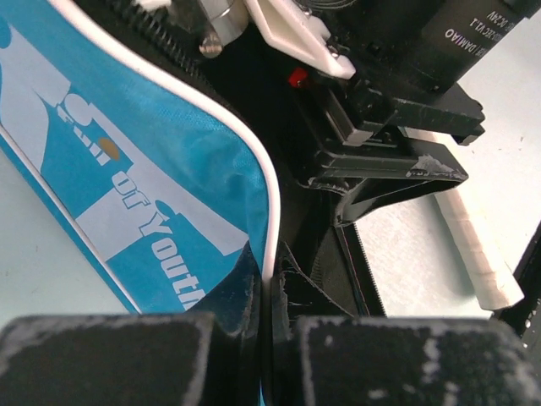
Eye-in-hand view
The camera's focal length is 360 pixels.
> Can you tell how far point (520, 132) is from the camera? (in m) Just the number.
0.299
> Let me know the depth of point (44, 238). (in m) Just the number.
0.204
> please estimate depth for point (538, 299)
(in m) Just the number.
0.300
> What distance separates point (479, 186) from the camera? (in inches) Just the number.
11.3
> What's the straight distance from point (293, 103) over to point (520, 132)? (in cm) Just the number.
27.5
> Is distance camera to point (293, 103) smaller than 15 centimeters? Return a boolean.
true
